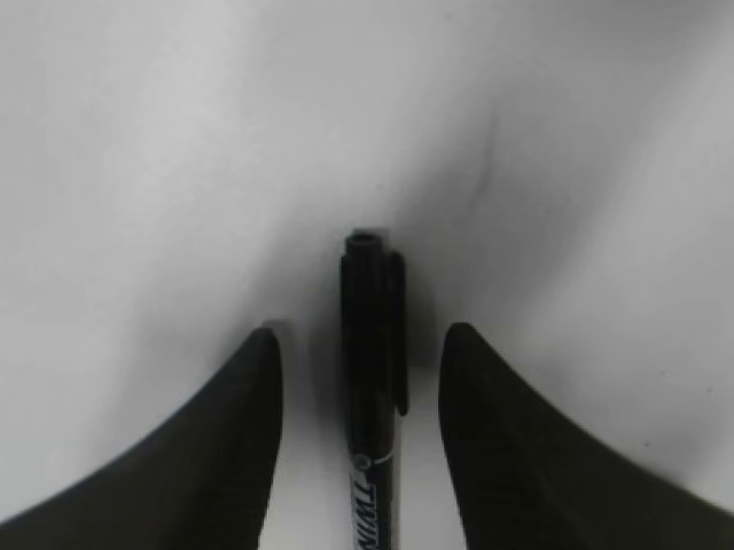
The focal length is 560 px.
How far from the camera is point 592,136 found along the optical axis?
0.111m

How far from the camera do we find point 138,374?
0.423 ft

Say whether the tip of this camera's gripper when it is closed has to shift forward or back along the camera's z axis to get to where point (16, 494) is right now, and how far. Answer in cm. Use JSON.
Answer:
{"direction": "forward", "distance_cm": 1.9}

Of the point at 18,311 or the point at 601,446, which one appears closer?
the point at 601,446

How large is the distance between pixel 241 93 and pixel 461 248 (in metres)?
0.054

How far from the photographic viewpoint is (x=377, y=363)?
0.119 meters

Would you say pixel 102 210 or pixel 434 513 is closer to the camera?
pixel 102 210

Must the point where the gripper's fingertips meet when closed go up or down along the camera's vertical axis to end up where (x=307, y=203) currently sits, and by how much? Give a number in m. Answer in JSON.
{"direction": "up", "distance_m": 0.036}

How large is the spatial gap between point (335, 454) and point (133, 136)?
8.6 centimetres

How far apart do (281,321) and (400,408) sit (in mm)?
35

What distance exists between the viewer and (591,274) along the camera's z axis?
0.400ft

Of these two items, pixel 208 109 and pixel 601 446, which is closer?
pixel 601 446

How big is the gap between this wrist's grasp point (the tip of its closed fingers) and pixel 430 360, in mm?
17

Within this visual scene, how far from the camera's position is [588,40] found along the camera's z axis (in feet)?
0.345

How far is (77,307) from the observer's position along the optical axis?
0.403 feet

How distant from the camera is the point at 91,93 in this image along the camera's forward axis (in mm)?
107

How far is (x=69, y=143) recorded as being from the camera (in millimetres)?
110

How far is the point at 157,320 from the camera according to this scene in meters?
0.124

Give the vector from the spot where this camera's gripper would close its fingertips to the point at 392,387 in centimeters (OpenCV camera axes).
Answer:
(0.6, 0.4, 0.4)

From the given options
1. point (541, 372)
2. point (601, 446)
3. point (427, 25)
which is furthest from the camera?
point (541, 372)

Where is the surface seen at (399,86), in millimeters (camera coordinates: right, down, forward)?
(6, -32, 107)

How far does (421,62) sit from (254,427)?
0.072 meters

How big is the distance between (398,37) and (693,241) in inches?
2.94

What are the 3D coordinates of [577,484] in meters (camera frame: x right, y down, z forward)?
(0.025, 0.027, 0.067)

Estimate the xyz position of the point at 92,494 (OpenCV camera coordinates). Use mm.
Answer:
(-32, 28, 65)

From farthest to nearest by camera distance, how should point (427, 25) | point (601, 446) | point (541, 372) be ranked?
point (541, 372)
point (427, 25)
point (601, 446)
